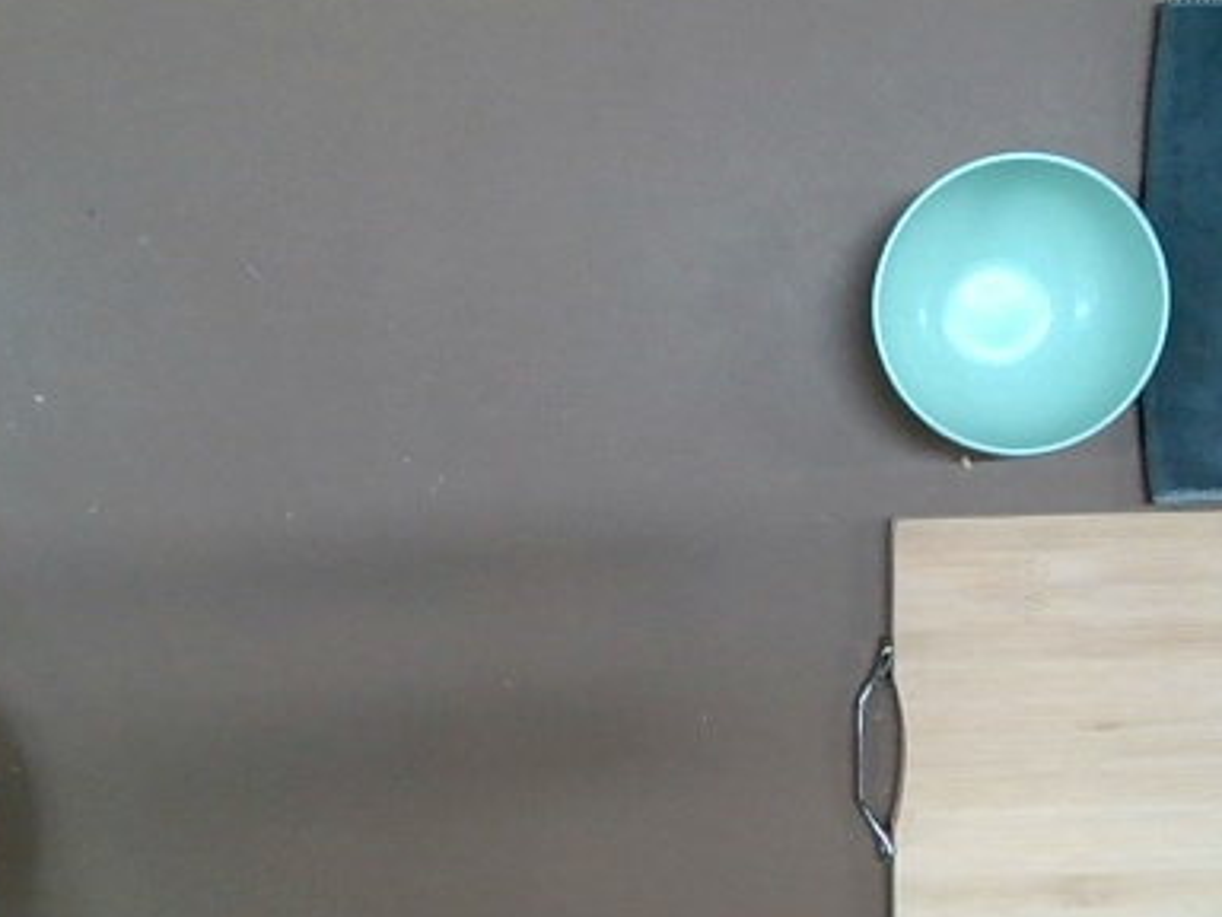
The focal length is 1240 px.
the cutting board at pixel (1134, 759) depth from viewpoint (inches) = 24
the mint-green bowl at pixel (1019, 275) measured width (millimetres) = 132
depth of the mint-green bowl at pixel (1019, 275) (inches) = 23
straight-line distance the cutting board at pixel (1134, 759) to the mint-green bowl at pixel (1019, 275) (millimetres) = 248
